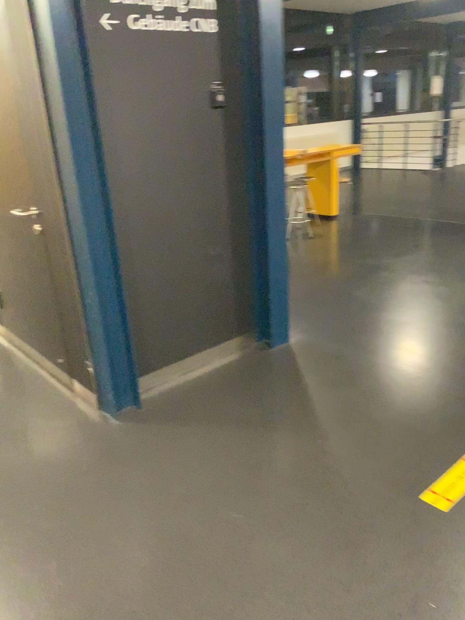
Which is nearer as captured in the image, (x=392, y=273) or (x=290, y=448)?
(x=290, y=448)

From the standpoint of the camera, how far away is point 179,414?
2.62m

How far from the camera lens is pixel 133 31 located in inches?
90.4

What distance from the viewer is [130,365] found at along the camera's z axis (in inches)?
103

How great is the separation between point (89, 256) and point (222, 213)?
0.85 meters

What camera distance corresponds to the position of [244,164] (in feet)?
9.58

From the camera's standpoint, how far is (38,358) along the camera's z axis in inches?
133

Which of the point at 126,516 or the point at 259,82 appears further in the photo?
the point at 259,82

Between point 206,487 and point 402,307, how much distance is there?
2254mm

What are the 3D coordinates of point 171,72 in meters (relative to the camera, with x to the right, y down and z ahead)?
(-0.29, -1.11, 2.49)

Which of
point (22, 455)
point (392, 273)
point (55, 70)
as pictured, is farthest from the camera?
point (392, 273)

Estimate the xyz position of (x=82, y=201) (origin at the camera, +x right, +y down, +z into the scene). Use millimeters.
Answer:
(-673, -461, 2326)

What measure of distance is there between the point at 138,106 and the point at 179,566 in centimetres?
195

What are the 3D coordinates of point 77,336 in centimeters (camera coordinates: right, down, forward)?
(-83, 18, 279)

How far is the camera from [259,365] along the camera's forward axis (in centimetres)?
306

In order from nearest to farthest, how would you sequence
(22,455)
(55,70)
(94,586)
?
(94,586) < (55,70) < (22,455)

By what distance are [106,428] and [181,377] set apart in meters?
0.55

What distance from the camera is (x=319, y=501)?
1975mm

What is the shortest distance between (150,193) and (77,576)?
1.69m

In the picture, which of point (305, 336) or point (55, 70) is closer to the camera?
point (55, 70)

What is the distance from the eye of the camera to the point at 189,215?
2752 mm

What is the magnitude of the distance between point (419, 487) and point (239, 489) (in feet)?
2.30

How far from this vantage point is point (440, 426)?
2385 mm
